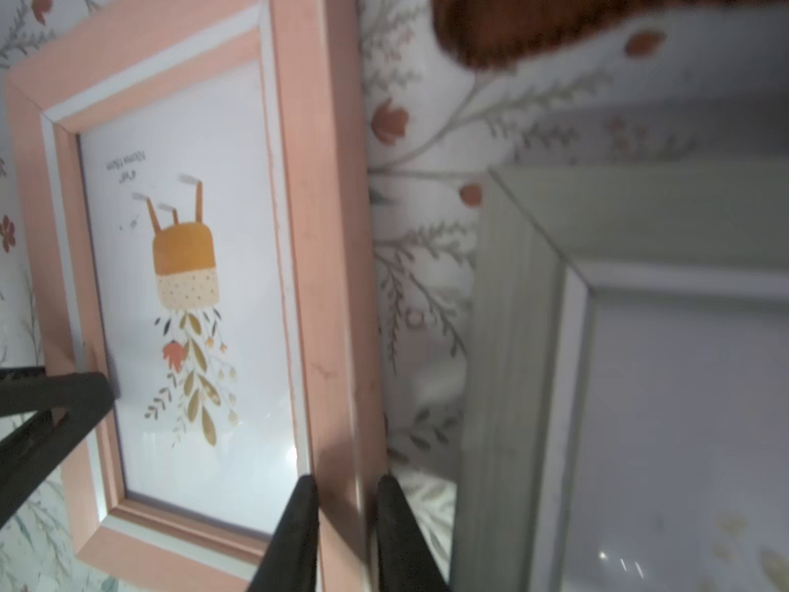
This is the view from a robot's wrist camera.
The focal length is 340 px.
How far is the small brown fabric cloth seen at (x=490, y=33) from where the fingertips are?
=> ~12.0 centimeters.
